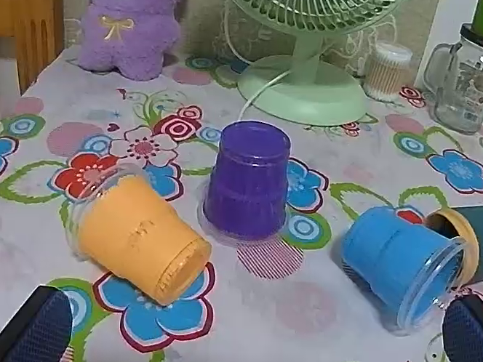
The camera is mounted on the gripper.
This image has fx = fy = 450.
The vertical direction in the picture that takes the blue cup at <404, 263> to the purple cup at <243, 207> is up.
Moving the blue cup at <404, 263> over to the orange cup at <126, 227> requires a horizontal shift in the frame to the left.
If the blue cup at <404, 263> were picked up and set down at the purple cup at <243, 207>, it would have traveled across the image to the left.
